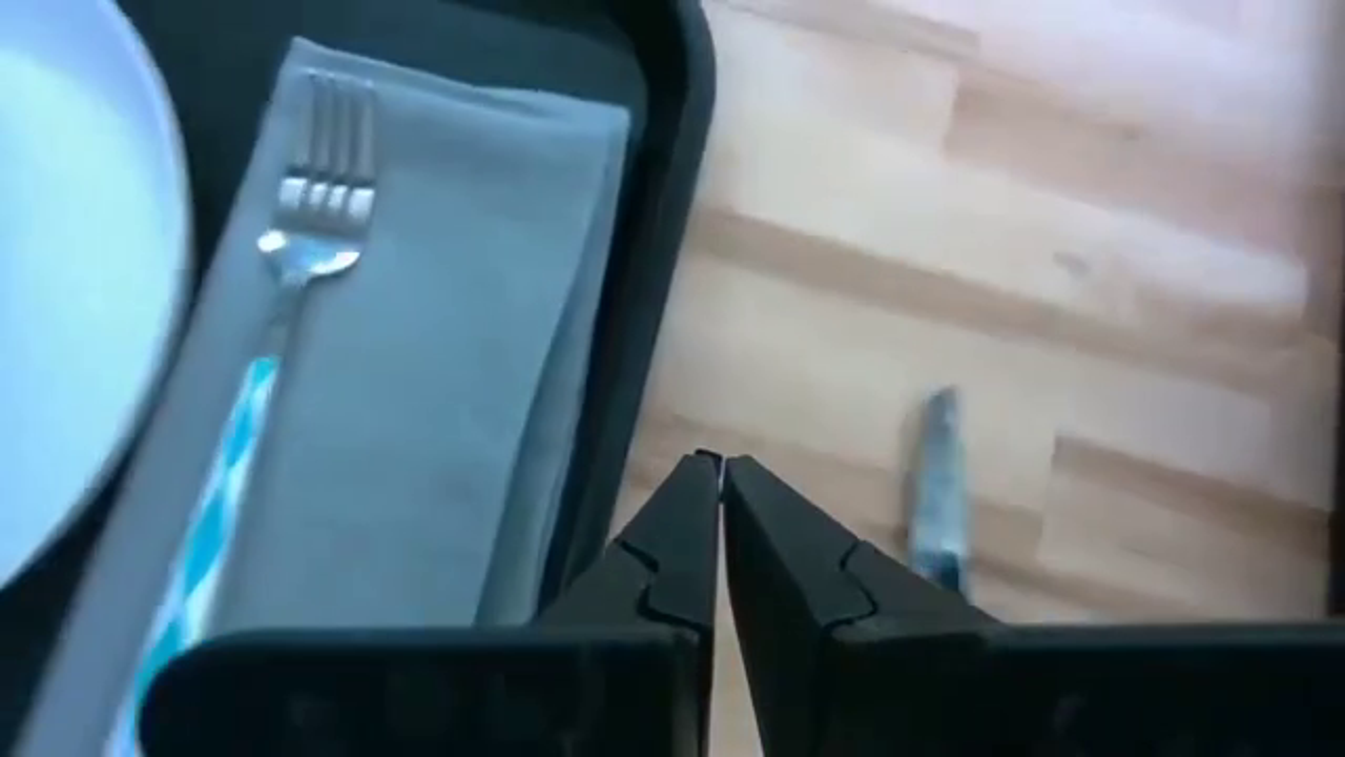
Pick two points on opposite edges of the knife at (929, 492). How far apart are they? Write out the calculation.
Actual size ≈ 1.9 cm
Opposite edges: (908, 492), (965, 492)
Size in pixels = 965 - 908 = 57 px
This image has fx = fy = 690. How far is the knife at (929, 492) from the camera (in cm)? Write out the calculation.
Distance = focal length * actual size / size in pixels = 690 * 1.9 / 57 = 23.0 cm
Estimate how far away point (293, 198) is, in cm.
21.8
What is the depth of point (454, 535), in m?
0.202
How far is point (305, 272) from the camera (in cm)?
20.9
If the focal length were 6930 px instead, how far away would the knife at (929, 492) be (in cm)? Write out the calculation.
Distance = focal length * actual size / size in pixels = 6930 * 1.9 / 57 = 231.0 cm
